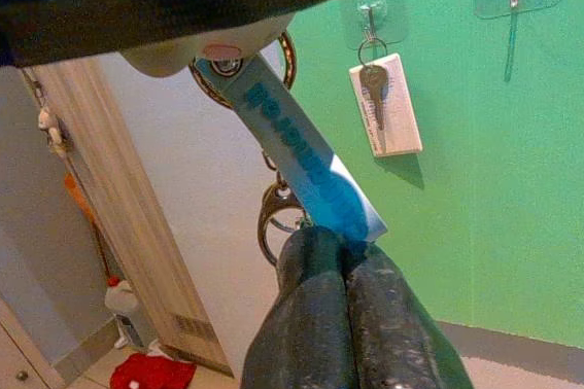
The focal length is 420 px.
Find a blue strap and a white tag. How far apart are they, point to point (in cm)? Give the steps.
Blue strap: at (288, 137), depth ≈ 10.6 cm
White tag: at (385, 101), depth ≈ 33.4 cm
Difference across the image ≈ 10.5 cm
Depth difference = 33.4 − 10.6 = 22.8 cm
Distance = √(difference across the image² + depth difference²) = √(10.5² + 22.8²) = 25.1 cm
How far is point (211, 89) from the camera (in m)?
0.107
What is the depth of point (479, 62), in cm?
29.7
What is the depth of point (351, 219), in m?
0.102
